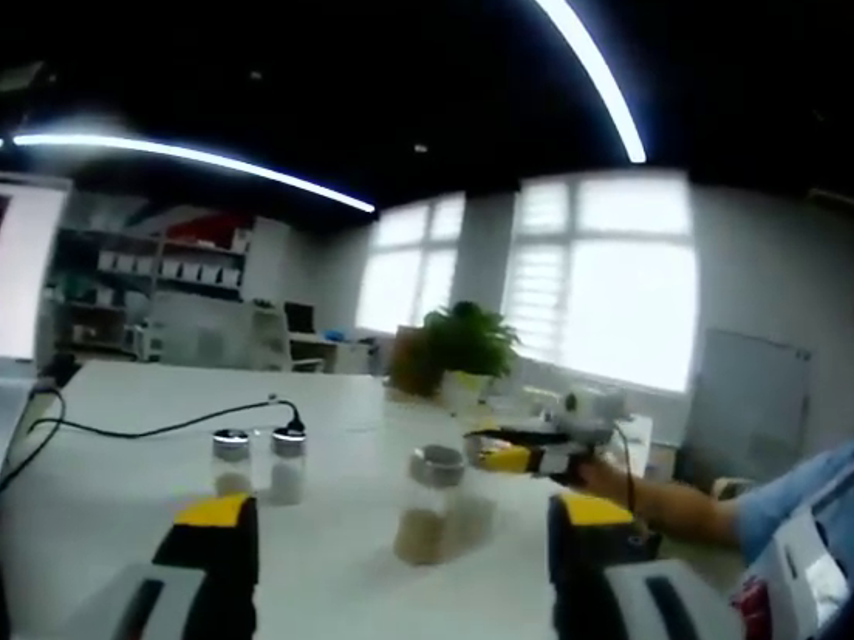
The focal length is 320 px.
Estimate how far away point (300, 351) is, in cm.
318.1
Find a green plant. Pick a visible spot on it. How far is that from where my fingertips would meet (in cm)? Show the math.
Where the fingertips would meet: pixel (397, 482), depth ≈ 12.4 cm
Green plant: pixel (466, 337), depth ≈ 108.9 cm
Ahead = object depth - fingertip depth = 108.9 - 12.4 = 96.5 cm
Right of the fingertips ≈ 21.5 cm
Down from the fingertips ≈ -11.9 cm
Distance = sqrt(ahead^2 + right^2 + down^2) = sqrt(96.5^2 + 21.5^2 + (-11.9)^2) = 99.6 cm
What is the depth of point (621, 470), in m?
0.331
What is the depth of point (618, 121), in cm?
125.4
